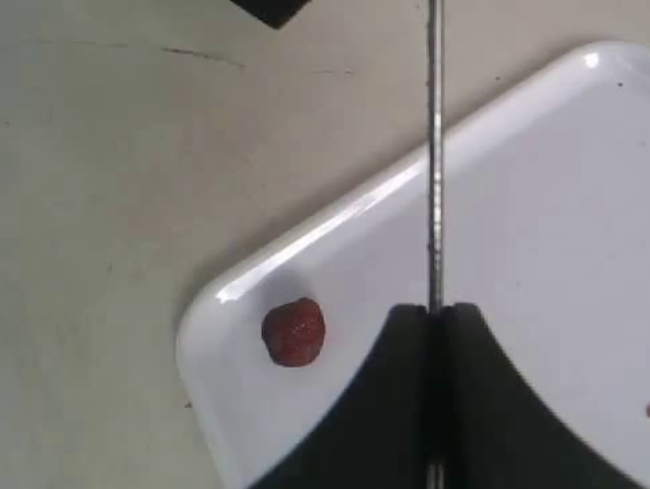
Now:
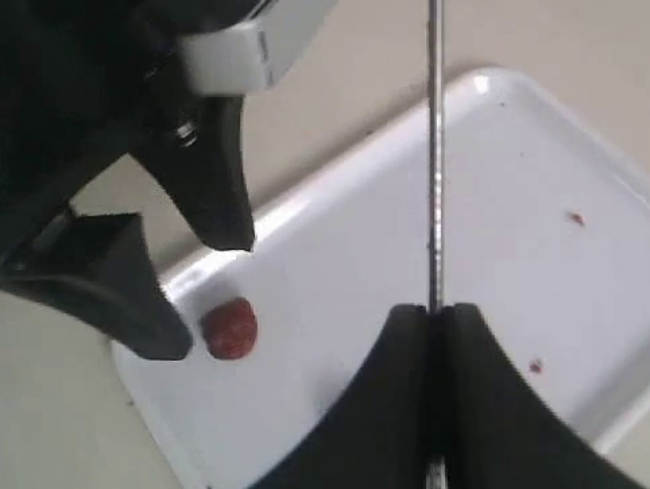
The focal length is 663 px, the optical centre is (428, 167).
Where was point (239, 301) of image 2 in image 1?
[304, 302]
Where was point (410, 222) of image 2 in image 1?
[501, 220]
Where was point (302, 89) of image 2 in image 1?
[393, 73]
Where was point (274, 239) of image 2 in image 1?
[348, 235]
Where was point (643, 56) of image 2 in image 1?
out of view
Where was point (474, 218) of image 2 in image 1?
[578, 218]
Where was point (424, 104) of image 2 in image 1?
[522, 85]
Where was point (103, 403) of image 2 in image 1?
[161, 401]
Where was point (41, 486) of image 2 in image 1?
[91, 486]
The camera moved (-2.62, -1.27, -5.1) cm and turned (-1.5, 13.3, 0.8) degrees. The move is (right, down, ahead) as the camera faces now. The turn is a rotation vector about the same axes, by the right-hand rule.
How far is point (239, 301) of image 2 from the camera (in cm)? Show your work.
Same point in image 1: (304, 302)
Lens distortion: small
Corrected for the turn = (304, 302) rotated by (1.5, -13.3, -0.8) degrees = (137, 296)
Shift in x = 137 - 239 = -102 px
Pixels from centre = 137 - 428 = -291 px
Depth = (focal length * move right - pixels from centre * move ahead) / shift = (663 * (-2.62) - (-291) * (-5.1)) / (-102) = (-1737.06 - 1484.1) / (-102) = -3221.16 / (-102) = 31.6 cm
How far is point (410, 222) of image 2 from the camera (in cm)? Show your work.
Same point in image 1: (501, 220)
Lens distortion: small
Corrected for the turn = (501, 220) rotated by (1.5, -13.3, -0.8) degrees = (347, 203)
Shift in x = 347 - 410 = -63 px
Pixels from centre = 347 - 428 = -81 px
Depth = (focal length * move right - pixels from centre * move ahead) / shift = (663 * (-2.62) - (-81) * (-5.1)) / (-63) = (-1737.06 - 413.1) / (-63) = -2150.16 / (-63) = 34.1 cm
